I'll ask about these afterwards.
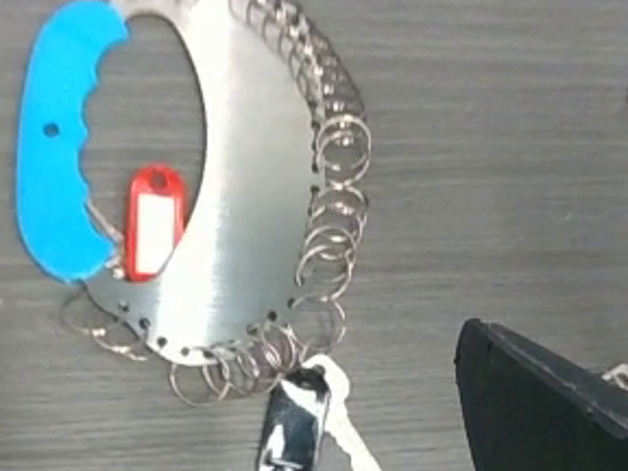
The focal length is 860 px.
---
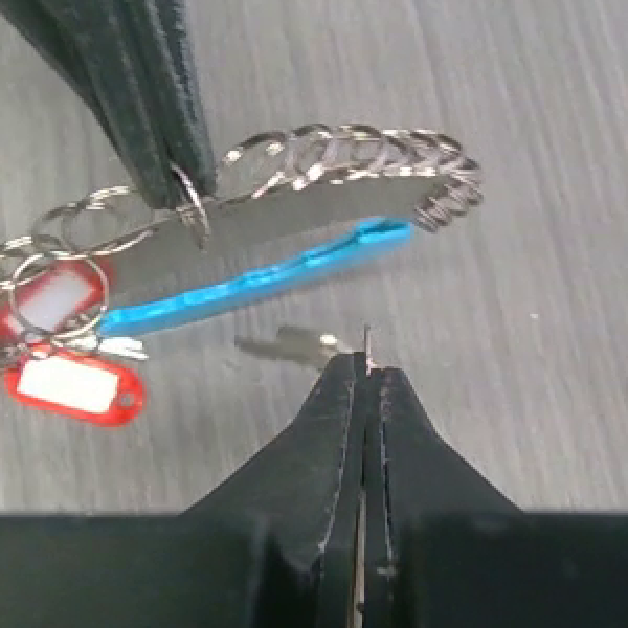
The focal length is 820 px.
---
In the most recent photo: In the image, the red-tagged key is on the left.
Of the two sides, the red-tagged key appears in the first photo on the left.
